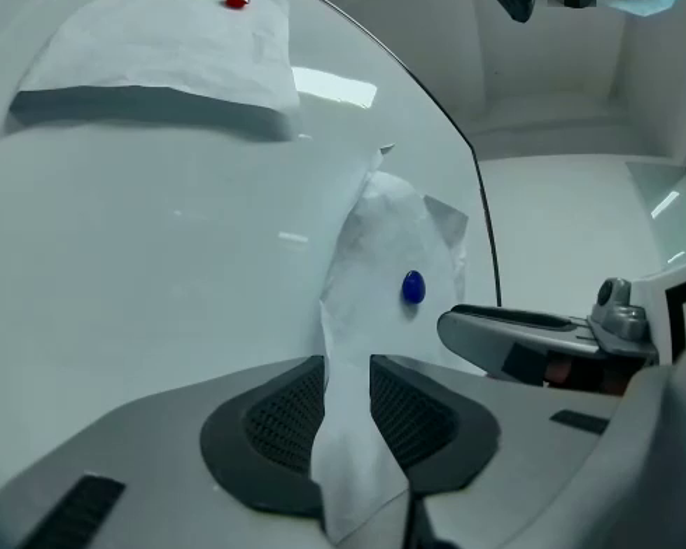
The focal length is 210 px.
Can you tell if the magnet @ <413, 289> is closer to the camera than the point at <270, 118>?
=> no
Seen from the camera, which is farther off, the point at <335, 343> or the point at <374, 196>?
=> the point at <374, 196>
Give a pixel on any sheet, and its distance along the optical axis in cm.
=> <368, 259>, 15.8 cm
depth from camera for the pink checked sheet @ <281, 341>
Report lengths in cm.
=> not in the image
